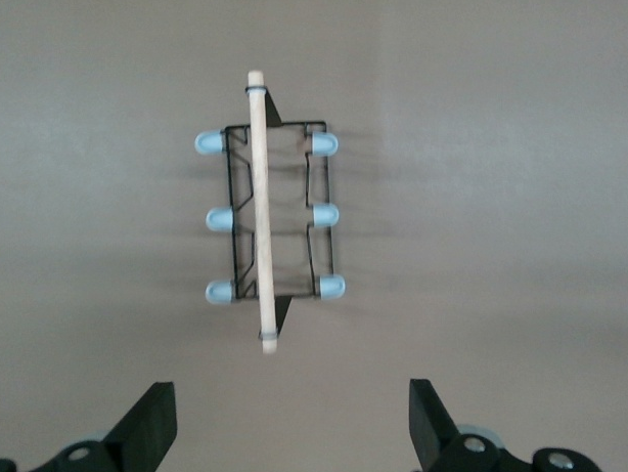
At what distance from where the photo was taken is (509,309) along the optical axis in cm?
53.2

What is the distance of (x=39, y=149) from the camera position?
0.524 meters

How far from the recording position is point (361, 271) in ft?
1.742

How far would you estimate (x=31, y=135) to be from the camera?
0.523 m

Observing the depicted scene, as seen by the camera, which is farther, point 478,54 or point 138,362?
point 138,362

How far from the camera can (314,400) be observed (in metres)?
0.546

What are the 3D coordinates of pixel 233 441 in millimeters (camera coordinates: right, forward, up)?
(-112, 552, -288)

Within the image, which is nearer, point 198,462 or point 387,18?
point 387,18

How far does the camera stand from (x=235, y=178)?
0.524 m

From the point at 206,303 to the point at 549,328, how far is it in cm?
47.0

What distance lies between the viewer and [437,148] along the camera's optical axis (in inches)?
20.35

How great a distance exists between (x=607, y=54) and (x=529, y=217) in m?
0.229

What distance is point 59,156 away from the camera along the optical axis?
0.524 m

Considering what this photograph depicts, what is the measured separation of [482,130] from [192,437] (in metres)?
0.574

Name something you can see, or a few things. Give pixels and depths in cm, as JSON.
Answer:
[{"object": "holder", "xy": [262, 213], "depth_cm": 34.8}]

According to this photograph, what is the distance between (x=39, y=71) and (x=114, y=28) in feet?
0.370

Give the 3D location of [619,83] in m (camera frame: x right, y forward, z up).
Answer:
(0.397, 0.507, 0.198)
